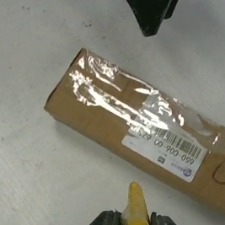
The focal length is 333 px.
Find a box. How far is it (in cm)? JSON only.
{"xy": [162, 137], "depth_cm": 31.1}
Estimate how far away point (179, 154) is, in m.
0.309
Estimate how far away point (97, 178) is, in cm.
36.7
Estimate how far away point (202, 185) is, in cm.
30.4
